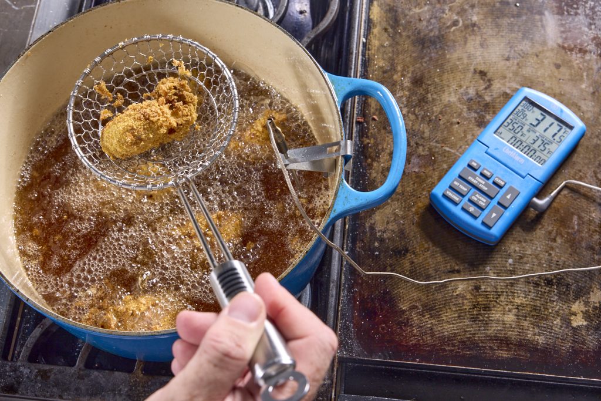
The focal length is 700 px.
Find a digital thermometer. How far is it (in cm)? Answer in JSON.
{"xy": [506, 165], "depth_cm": 60.1}
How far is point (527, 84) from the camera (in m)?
0.629
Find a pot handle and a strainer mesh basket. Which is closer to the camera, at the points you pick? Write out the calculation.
Pot handle: pixel (399, 147), depth: about 51.9 cm
Strainer mesh basket: pixel (140, 80), depth: about 61.8 cm
Depths: 51.9 < 61.8
Answer: pot handle
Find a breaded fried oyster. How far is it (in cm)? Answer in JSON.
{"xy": [152, 120], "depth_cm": 55.0}
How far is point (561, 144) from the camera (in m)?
0.600
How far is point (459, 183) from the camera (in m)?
0.596
